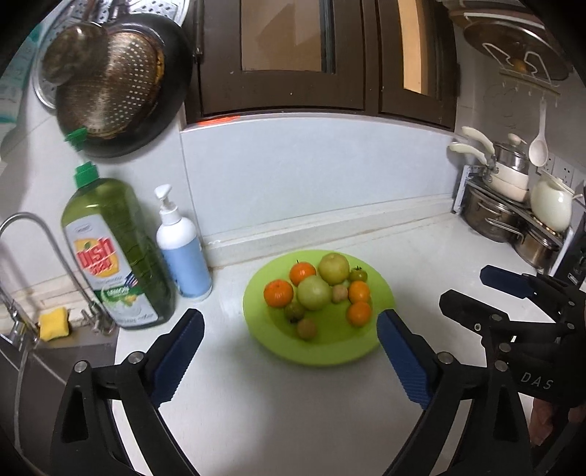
(1) What's the z-distance of the spot at (347, 78) from the camera in cm? A rough figure will do.
Solution: 36 cm
(2) What's the z-distance of the spot at (321, 294) from the camera in cm? A rough figure will do.
Solution: 30 cm
(3) What's the z-distance of the spot at (182, 237) from the camera in cm? A rough figure will do.
Solution: 27 cm
(4) What's the z-distance of the spot at (344, 201) from the camera in cm? A rough figure will do.
Solution: 45 cm
(5) What's the z-distance of the spot at (357, 208) from the camera in cm? A rough figure will do.
Solution: 47 cm
